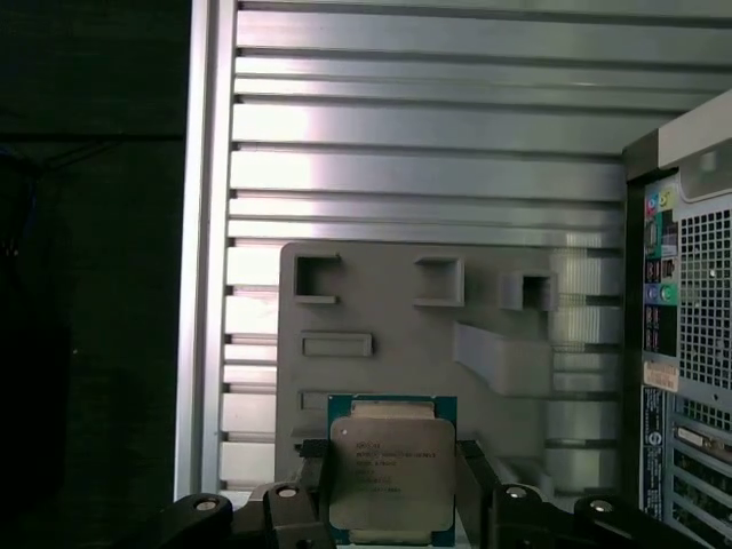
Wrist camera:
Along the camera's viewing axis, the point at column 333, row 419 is 16 centimetres out.
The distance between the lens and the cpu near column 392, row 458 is 15 centimetres.
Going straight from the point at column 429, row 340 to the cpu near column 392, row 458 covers 22 centimetres.
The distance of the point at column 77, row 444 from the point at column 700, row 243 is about 139 centimetres.
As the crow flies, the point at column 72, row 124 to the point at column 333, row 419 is 140 centimetres.
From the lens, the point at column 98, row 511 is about 117 centimetres away.
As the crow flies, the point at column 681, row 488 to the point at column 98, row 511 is 133 centimetres.
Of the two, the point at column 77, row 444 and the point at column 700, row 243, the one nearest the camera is the point at column 700, row 243.
